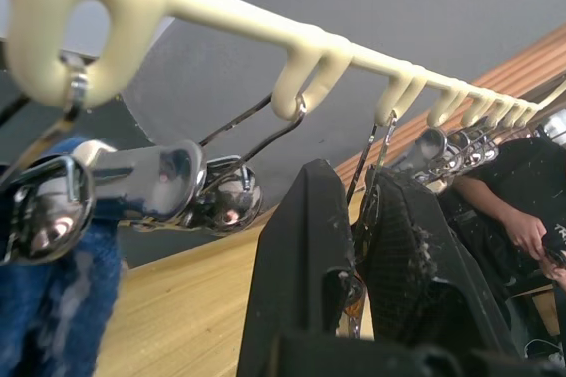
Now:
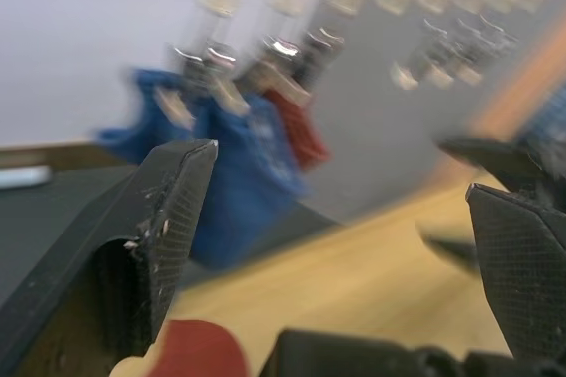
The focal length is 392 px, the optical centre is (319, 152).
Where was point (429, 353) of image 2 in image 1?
on the gripper
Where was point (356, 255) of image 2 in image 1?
[225, 306]
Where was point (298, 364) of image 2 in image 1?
on the gripper
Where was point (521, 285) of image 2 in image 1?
on the gripper
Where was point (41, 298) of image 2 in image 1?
on the gripper
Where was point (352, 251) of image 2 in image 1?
[221, 300]
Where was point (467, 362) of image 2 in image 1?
on the gripper
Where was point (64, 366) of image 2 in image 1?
on the gripper
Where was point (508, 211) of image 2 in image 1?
on the gripper
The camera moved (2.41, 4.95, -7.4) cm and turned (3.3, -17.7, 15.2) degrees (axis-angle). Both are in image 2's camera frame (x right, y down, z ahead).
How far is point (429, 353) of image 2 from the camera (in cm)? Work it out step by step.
Same point in image 1: it moves with the camera, so can't triangulate
Depth by eye ~ 5.4 cm
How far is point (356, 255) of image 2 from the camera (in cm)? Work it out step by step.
Same point in image 1: (225, 306)
Lens distortion: small
Corrected for the turn = (225, 306) rotated by (-3.3, 17.7, -15.2) degrees = (393, 335)
Shift in y = 335 - 255 = 80 px
Pixels from centre = 335 - 152 = 183 px
Depth = (focal length * move down - pixels from centre * move ahead) / shift = (392 * 4.95 - 183 * (-7.4)) / 80 = (1940.4 - (-1354.2)) / 80 = 3294.6 / 80 = 41.2 cm
